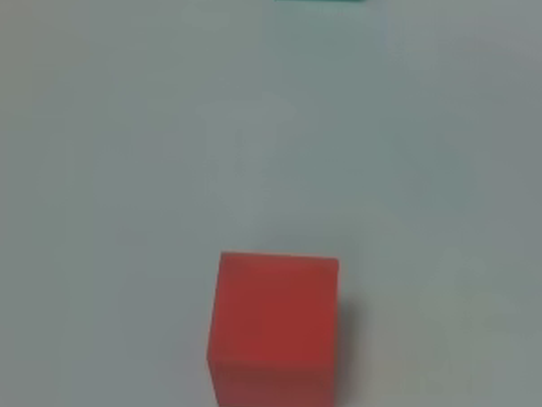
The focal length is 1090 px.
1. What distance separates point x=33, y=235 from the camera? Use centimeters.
43 centimeters.
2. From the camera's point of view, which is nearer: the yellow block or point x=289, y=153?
This photo doesn't show any yellow block.
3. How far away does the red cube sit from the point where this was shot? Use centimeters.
35 centimeters.
